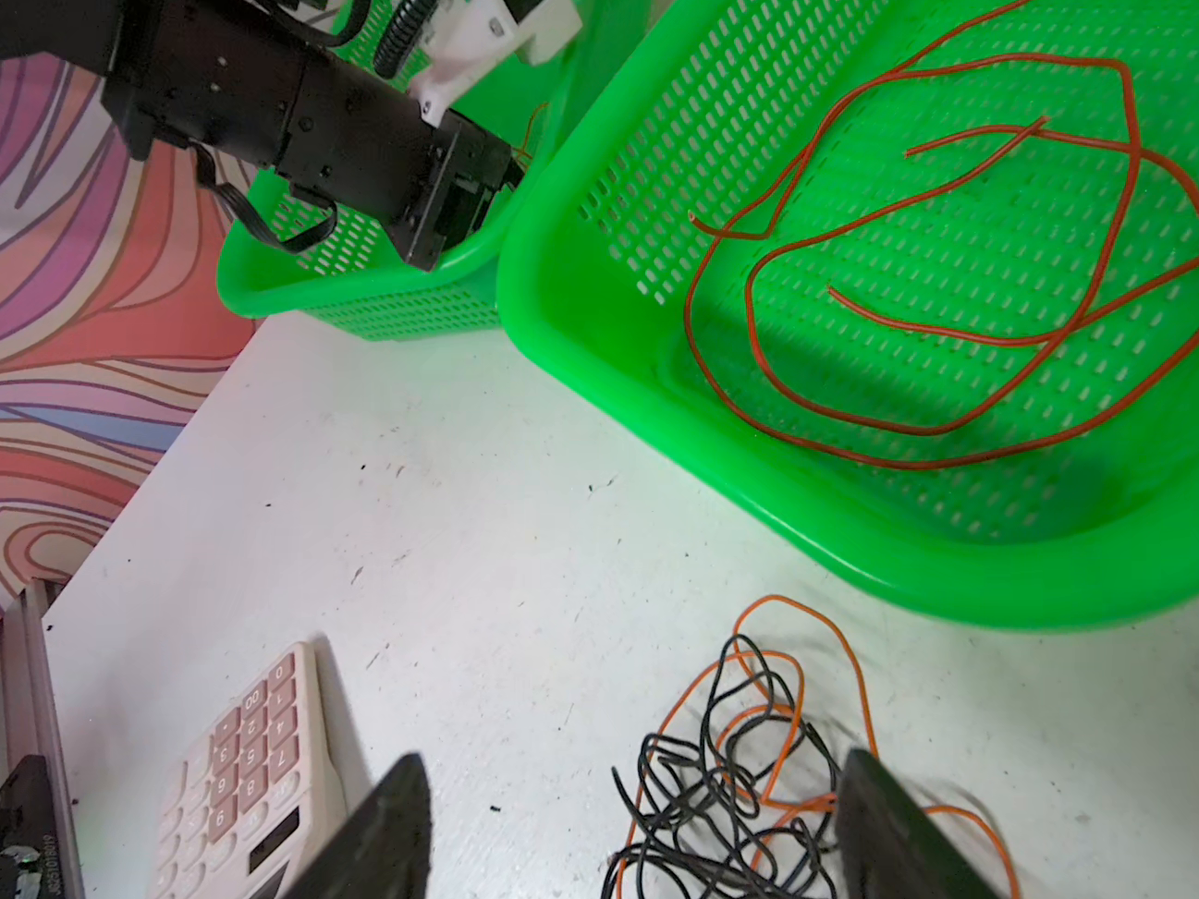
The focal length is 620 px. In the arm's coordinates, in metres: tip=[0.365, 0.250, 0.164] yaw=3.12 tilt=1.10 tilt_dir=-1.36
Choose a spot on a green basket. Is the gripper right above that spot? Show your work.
Green basket: pixel (1000, 516)
Where the gripper would land: (824, 836)
Offset right in the picture ≈ 0.080 m
Offset up in the picture ≈ 0.090 m
Picture right, in the arm's axes = (cos(yaw), sin(yaw)) = (cos(3.12), sin(3.12)) = (-1.000, 0.022)
Picture up, in the arm's axes = (-sin(yaw), cos(yaw)) = (-0.022, -1.000)
Move = offset right * picture right + offset up * picture up = 0.080 * (-1.000, 0.022) + 0.090 * (-0.022, -1.000) = (-0.082, -0.088) m
New position = tip + move = (0.365, 0.250) + (-0.082, -0.088) = (0.283, 0.162) m
Distance to move = sqrt((-0.082)^2 + (-0.088)^2) = 0.120 m
Lined up (within 0.02 m)? 0.120 >= 0.02, so no
